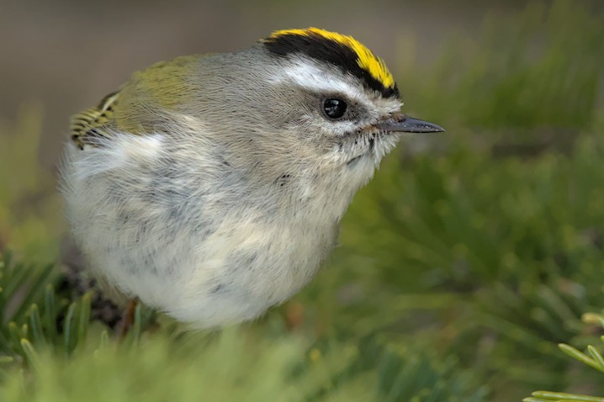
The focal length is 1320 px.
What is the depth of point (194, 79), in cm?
19.3
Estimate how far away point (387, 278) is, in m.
0.184
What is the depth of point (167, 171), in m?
0.173
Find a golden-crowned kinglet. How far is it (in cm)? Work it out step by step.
Location: (228, 171)
Edges: (85, 256), (391, 74)
Size in pixels = sqrt((391 - 85)^2 + (256 - 74)^2) = 356 px
True size: about 4.8 cm
Distance = focal length * true size / size in pixels = 1320 * 4.8 / 356 = 17.8 cm
